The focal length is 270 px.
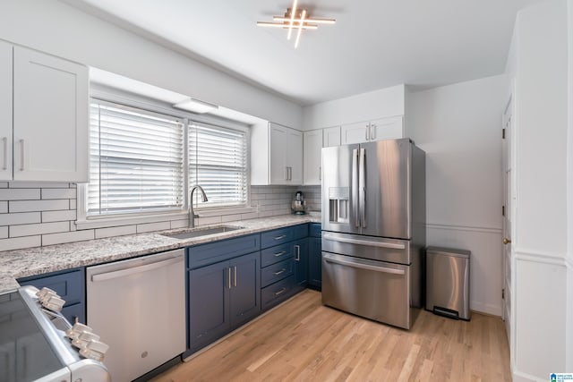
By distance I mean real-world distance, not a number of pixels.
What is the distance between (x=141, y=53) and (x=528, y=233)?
3.09 meters

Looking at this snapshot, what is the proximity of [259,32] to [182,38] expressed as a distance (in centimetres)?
63

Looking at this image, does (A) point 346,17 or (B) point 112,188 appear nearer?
(A) point 346,17

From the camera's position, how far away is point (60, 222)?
6.40 feet

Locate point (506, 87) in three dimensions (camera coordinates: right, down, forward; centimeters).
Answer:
(219, -103, 266)

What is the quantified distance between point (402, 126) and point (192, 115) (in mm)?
2350

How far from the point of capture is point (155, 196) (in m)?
2.60

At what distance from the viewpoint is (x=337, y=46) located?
2.28 metres

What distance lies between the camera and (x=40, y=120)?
163 cm

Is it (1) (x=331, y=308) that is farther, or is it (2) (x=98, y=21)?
(1) (x=331, y=308)

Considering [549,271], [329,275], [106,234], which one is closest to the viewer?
[549,271]

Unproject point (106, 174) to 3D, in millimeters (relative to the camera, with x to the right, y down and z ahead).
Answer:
(-1524, -144, 2271)

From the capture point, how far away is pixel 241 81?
2.99 meters

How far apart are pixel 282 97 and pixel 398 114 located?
1485 mm

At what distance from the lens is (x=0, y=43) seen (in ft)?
4.90

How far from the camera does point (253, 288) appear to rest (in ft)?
8.78

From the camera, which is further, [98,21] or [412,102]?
[412,102]

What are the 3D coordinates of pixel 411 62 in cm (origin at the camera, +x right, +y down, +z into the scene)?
(119, -123, 255)

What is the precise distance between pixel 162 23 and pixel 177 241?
162cm

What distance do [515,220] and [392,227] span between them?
0.92 meters

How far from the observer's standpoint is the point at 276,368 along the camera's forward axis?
201cm

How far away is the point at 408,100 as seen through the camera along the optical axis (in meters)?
3.20

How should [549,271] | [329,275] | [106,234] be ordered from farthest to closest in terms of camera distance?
[329,275], [106,234], [549,271]
